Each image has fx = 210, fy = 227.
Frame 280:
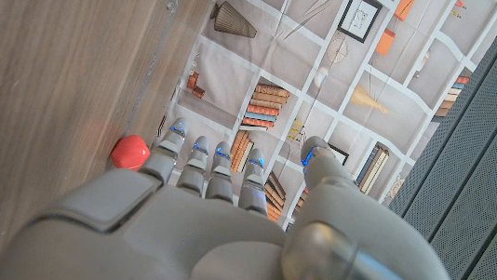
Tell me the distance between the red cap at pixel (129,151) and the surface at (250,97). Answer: 15.9 in
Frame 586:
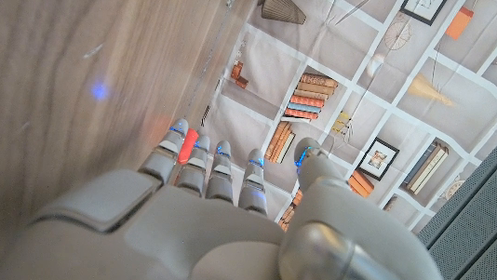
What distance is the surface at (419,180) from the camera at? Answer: 28.7 in
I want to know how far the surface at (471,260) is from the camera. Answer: 45.8 in
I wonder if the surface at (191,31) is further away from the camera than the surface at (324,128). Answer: No
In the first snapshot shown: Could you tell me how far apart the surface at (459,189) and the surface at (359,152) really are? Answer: 38.1 in
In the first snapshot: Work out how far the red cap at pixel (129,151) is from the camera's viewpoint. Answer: 12.9 in
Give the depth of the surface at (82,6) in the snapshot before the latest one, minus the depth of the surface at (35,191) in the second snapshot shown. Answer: 2.2 in
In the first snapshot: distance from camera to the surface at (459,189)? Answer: 49.1 in
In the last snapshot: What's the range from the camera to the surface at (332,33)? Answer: 24.0 in
